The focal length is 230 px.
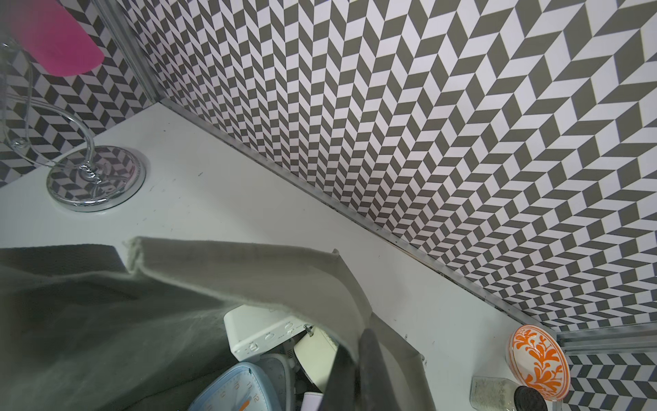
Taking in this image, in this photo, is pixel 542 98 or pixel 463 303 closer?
pixel 542 98

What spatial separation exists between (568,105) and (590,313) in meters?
0.413

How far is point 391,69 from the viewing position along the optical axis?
312 millimetres

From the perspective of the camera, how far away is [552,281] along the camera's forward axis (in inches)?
16.65

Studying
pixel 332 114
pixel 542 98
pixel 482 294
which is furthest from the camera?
pixel 482 294

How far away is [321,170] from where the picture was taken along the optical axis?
52.9 centimetres

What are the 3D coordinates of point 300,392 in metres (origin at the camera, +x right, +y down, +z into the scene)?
(-0.045, 0.217, 0.293)

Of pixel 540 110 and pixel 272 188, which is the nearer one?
pixel 540 110

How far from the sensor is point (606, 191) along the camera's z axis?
289 mm

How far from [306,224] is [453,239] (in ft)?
1.038

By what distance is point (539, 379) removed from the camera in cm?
44.4

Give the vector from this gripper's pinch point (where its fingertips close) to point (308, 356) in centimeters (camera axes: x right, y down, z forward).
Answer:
(-3.2, 10.5, 16.8)

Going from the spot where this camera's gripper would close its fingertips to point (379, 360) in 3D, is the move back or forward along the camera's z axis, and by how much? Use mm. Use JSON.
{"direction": "back", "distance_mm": 18}

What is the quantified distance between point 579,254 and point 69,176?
0.952 m

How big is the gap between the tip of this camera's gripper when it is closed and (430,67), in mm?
316

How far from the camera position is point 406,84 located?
0.315m

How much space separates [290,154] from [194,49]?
0.268 m

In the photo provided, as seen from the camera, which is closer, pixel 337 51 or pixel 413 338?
pixel 337 51

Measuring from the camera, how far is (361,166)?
46.1cm

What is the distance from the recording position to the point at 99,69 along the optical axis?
0.516 metres

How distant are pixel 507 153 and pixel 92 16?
0.812 metres

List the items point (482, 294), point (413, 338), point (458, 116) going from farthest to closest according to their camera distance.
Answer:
point (482, 294)
point (413, 338)
point (458, 116)

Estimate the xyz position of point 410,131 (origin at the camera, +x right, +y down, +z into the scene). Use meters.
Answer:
(0.116, -0.115, 0.359)

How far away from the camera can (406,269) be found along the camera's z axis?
541 mm

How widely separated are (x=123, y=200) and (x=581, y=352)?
100.2 cm

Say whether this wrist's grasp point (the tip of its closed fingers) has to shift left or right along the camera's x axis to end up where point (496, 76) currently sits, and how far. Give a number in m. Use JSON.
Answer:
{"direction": "right", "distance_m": 0.185}

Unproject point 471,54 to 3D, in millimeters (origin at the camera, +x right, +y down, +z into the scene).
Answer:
(155, -166, 264)
